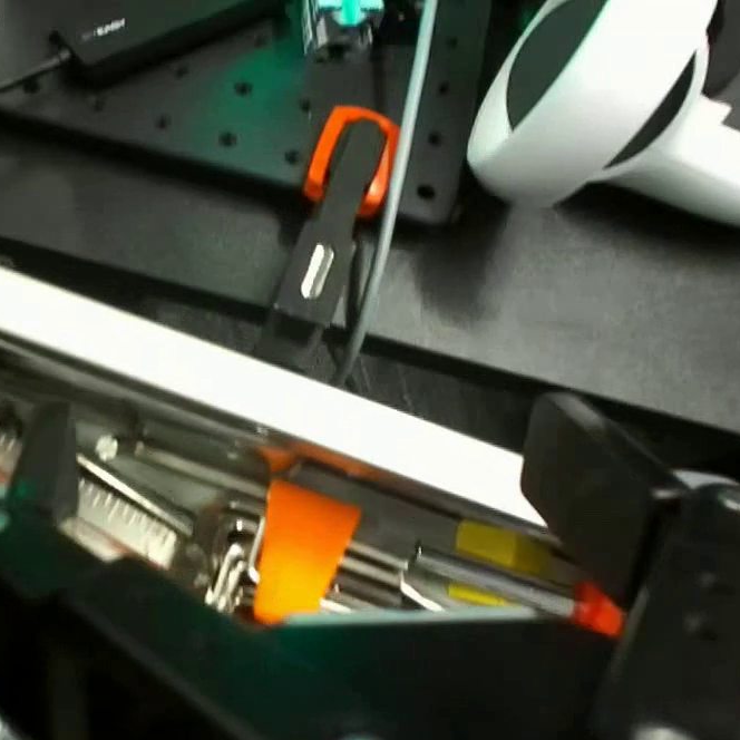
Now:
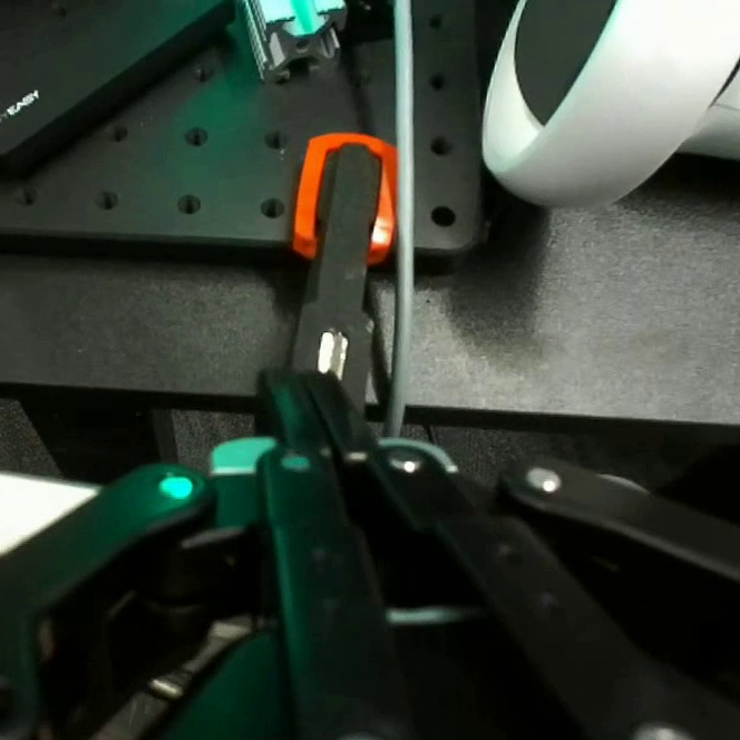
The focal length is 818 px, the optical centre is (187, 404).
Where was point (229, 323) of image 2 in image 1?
[240, 241]
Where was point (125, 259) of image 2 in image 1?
[166, 174]
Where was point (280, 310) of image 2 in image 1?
[282, 239]
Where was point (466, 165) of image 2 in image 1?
[452, 157]
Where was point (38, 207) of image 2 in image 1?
[104, 115]
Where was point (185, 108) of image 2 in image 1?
[239, 63]
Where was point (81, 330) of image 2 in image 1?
[120, 221]
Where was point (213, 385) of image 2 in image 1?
[218, 285]
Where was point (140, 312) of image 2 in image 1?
[171, 218]
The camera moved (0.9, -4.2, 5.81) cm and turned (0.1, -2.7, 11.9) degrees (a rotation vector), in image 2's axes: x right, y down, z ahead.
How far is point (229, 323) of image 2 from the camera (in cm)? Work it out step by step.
Match in image 1: (240, 241)
Lens distortion: small
Without the rotation = (240, 241) rotated by (-0.1, 2.7, -11.9) degrees = (244, 231)
Disparity in y = 231 - 323 = -92 px
Pixels from centre = 231 - 404 = -173 px
Depth = (focal length * move down - pixels from centre * move ahead) / disparity = (818 * (-4.2) - (-173) * 5.81) / (-92) = (-3435.6 - (-1005.13)) / (-92) = -2430.47 / (-92) = 26.4 cm
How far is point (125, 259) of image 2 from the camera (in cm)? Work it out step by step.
Match in image 1: (166, 174)
Lens distortion: small
Without the rotation = (166, 174) rotated by (-0.1, 2.7, -11.9) degrees = (158, 181)
Disparity in y = 181 - 259 = -78 px
Pixels from centre = 181 - 404 = -223 px
Depth = (focal length * move down - pixels from centre * move ahead) / disparity = (818 * (-4.2) - (-223) * 5.81) / (-78) = (-3435.6 - (-1295.63)) / (-78) = -2139.97 / (-78) = 27.4 cm
